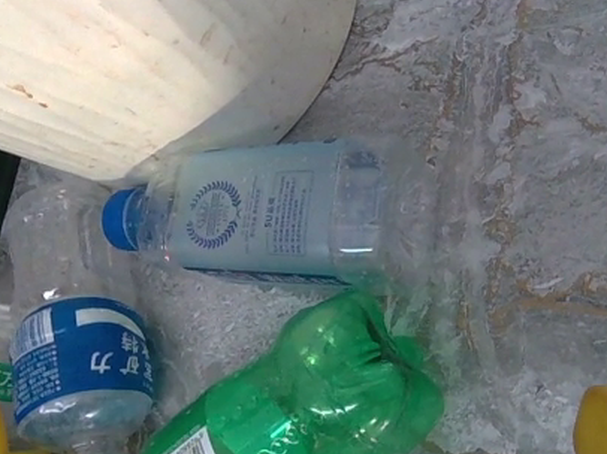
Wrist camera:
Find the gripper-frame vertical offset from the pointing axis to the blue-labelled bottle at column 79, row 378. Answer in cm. down by 10.7
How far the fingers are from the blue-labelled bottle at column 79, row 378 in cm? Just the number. 18.9
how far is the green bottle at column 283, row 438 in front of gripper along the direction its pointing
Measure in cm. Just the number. 7.3
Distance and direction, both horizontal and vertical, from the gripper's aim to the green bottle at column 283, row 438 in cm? left by 0.1 and down by 8.4
